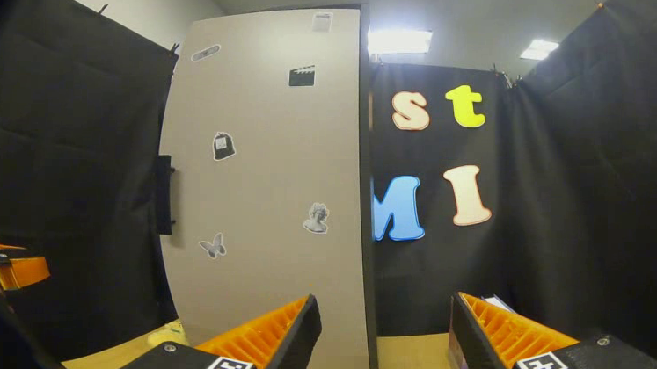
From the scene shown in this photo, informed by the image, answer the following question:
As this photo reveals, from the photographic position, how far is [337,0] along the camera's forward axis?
221.8cm

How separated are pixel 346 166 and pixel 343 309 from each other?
297 millimetres

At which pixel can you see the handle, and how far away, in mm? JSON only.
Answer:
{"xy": [165, 195], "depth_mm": 508}

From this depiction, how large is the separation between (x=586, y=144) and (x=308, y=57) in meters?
1.008

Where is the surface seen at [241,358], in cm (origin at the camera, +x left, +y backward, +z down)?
(4.0, -9.2, 8.1)

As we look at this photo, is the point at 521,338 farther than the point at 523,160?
No

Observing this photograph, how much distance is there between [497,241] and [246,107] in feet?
3.841

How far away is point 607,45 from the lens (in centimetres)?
47.3

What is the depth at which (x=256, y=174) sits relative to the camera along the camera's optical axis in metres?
0.513

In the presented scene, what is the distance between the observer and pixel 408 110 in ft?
4.423

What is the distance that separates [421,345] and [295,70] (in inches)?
37.27

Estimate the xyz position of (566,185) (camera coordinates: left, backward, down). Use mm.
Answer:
(-942, -841, 19)

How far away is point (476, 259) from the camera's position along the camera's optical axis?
1088 millimetres

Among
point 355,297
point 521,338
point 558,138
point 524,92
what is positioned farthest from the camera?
point 524,92

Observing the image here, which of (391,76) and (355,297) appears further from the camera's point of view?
(391,76)

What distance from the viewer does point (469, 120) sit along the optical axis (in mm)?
1303

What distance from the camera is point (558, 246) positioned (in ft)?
2.777

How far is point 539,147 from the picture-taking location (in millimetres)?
1044
